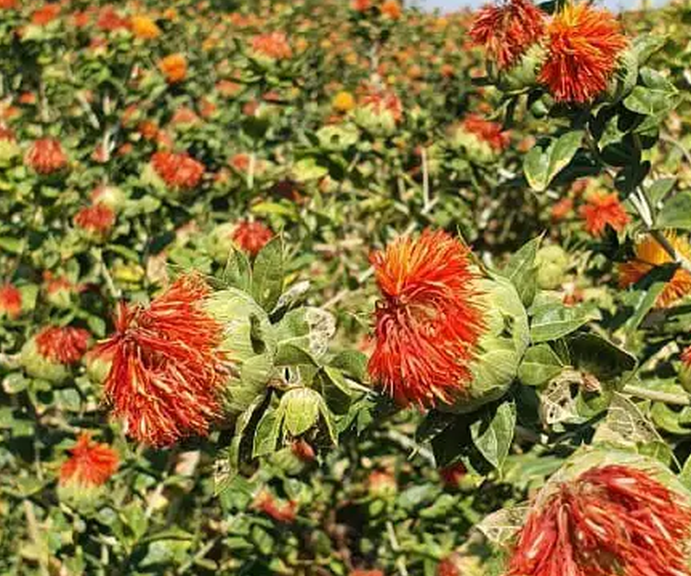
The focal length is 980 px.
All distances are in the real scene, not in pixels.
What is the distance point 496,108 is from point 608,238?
371 millimetres

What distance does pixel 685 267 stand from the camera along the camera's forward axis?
50.3 inches

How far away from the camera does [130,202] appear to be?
99.4 inches

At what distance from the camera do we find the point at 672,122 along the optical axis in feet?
14.4

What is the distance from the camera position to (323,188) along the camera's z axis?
10.2ft

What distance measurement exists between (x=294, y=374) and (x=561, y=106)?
583 mm

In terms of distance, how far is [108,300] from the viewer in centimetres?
255

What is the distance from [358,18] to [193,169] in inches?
67.2

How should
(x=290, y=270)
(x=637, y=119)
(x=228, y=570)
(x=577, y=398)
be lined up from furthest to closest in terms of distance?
(x=228, y=570), (x=290, y=270), (x=637, y=119), (x=577, y=398)

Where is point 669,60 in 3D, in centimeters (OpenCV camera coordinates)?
(61, -43, 181)

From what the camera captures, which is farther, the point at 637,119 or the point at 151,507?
the point at 151,507

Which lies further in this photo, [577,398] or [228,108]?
[228,108]

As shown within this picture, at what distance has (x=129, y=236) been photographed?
274 cm

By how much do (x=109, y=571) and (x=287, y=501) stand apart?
1.40 ft

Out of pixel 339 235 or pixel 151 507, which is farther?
pixel 339 235

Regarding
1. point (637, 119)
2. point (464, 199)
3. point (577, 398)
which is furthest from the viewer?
point (464, 199)

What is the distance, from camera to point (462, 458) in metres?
1.06

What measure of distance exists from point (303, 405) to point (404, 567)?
6.87 ft

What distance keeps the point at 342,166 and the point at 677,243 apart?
4.58 feet

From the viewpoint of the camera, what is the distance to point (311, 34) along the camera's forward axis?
17.4 feet

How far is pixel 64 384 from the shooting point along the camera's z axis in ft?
7.41

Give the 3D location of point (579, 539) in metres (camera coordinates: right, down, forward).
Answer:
(0.17, 0.19, 0.72)

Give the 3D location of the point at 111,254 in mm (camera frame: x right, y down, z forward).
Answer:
(-648, -95, 2779)
